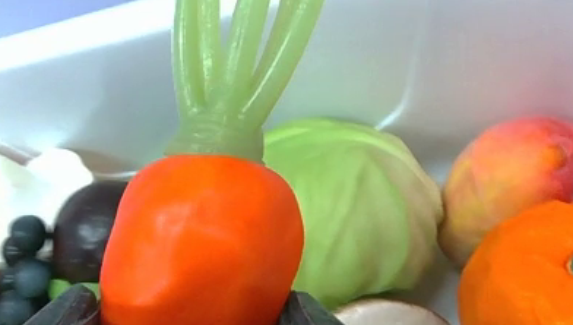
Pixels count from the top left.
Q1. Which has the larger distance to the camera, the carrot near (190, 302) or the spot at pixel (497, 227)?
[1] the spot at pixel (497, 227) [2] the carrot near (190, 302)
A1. 1

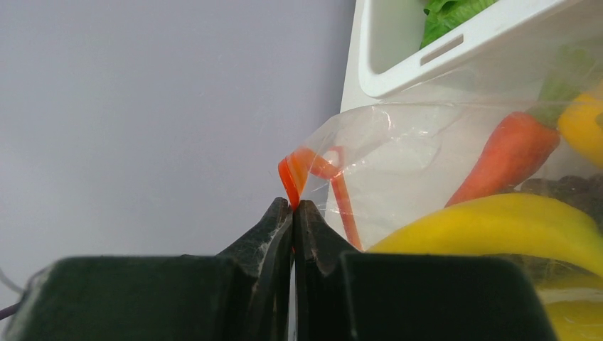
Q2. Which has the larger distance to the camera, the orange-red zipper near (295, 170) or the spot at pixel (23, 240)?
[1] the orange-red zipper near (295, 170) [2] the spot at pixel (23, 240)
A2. 2

